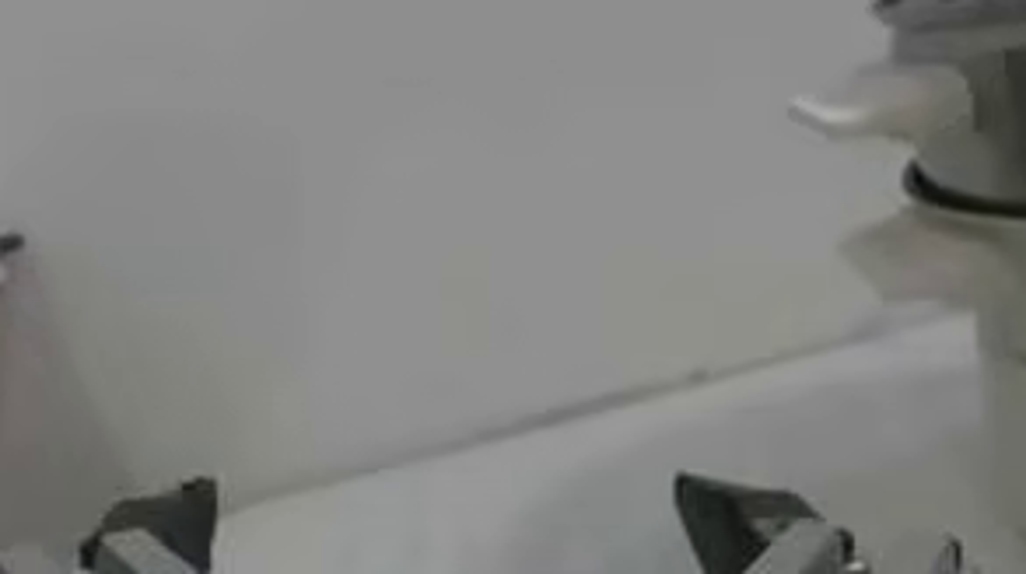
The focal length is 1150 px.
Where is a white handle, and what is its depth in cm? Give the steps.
Location: (894, 103)
Edges: (793, 105), (968, 105)
Span in the image = 968 - 793 = 175 px
Real span: about 6.4 cm
Distance = focal length * real span / span in the image = 1150 * 6.4 / 175 = 42.1 cm
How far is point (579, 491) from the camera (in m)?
0.634
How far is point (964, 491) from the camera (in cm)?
50.3
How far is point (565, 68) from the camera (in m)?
0.720
